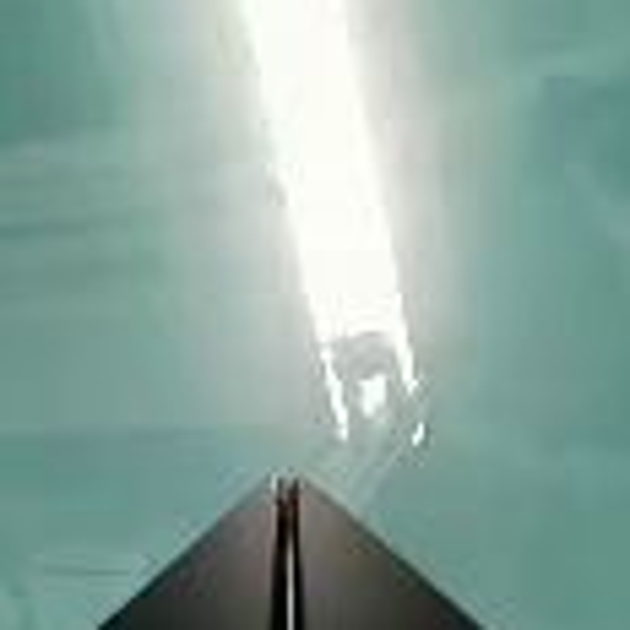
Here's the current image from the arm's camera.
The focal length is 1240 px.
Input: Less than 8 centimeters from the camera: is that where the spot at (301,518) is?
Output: no
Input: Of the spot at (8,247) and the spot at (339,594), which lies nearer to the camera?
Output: the spot at (339,594)
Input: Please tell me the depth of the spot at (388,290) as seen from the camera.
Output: 26.8 centimeters
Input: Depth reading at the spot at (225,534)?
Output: 14.3 centimeters
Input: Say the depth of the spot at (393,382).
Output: 27.5 centimeters
